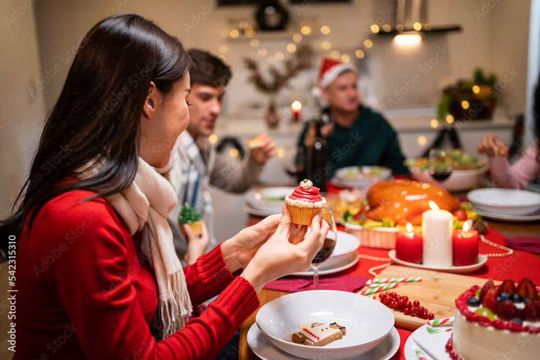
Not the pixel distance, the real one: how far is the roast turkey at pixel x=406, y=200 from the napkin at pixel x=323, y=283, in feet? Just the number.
1.2
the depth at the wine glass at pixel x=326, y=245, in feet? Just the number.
4.3
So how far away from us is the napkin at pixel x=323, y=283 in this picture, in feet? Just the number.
4.5
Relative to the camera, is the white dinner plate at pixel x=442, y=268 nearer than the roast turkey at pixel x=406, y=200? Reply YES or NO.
YES
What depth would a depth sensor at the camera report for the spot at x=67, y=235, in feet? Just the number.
3.4
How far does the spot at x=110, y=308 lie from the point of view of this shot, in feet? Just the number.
3.4
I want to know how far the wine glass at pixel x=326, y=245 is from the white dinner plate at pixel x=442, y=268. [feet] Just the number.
1.0
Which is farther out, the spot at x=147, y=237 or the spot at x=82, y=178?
spot at x=147, y=237
